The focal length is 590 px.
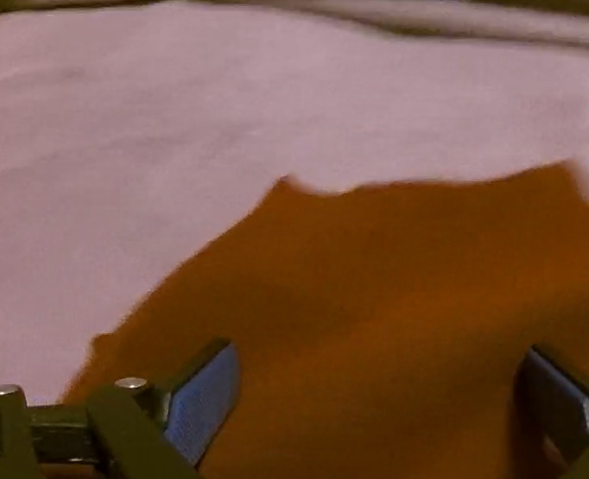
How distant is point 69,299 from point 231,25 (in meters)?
0.223

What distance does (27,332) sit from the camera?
0.627ft

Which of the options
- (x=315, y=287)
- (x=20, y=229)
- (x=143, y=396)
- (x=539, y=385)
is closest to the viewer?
(x=143, y=396)

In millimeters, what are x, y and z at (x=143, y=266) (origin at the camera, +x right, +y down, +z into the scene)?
(-56, 10, 213)

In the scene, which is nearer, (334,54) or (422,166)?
(422,166)

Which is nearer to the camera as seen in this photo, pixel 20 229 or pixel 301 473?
pixel 301 473

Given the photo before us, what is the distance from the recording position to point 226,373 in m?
0.131

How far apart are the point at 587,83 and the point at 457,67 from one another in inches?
3.08

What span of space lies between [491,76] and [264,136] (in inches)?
5.41

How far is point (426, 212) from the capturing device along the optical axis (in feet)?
0.681

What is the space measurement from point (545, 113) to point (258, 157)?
0.149 meters

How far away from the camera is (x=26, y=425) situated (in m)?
0.085

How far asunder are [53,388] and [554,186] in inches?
7.53

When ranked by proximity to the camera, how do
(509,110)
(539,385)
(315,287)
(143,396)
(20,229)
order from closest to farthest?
(143,396) → (539,385) → (315,287) → (20,229) → (509,110)

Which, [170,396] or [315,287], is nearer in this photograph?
[170,396]

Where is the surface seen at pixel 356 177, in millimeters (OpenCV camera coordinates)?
(26, -26, 247)

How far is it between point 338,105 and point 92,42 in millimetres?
173

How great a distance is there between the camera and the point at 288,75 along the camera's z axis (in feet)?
1.017

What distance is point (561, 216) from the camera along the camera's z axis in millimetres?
201

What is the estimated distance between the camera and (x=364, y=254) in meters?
0.196

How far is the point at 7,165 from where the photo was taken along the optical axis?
0.260 m

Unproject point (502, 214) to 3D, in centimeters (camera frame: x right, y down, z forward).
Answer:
(7.4, -0.9, 20.3)

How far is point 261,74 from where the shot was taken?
1.021 ft
